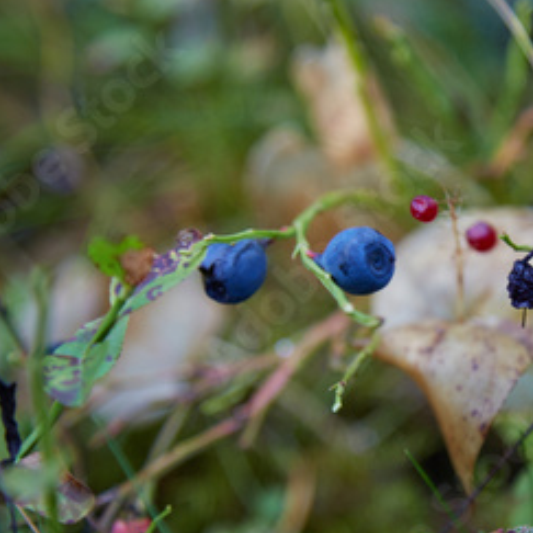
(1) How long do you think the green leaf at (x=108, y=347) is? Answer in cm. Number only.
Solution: 2.0
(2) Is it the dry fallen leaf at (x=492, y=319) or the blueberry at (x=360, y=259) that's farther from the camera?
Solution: dry fallen leaf
